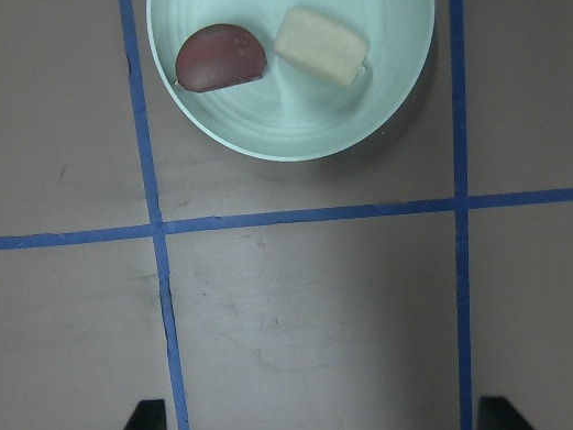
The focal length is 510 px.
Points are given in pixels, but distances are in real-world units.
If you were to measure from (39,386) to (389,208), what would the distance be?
337mm

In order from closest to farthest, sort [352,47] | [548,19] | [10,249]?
[352,47] → [548,19] → [10,249]

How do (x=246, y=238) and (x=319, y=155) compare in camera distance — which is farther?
(x=246, y=238)

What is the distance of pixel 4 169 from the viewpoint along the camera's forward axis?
405 millimetres

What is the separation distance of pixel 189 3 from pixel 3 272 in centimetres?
26.5

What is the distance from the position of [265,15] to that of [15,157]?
0.740ft

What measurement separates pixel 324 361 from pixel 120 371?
0.575 feet

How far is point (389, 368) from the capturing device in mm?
423

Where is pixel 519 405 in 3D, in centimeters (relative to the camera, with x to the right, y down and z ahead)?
(19.5, 15.9, 42.4)

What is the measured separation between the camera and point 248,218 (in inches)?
15.96

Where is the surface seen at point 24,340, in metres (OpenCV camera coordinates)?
(-0.224, 0.107, 0.430)

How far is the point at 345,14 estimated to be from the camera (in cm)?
37.3

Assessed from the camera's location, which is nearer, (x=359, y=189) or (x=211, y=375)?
(x=359, y=189)

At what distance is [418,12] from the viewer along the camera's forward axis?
1.170 feet

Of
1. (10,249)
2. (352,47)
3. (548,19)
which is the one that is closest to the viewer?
(352,47)

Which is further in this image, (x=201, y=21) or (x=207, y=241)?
(x=207, y=241)

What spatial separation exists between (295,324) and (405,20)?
0.812 feet

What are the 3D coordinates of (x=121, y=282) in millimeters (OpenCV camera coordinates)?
(-136, 56, 418)

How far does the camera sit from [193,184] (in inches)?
15.83

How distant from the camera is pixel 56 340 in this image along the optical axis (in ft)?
1.41

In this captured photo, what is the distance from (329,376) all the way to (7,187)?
0.31 metres

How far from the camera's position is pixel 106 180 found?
404 millimetres

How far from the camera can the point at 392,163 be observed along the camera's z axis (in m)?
0.39
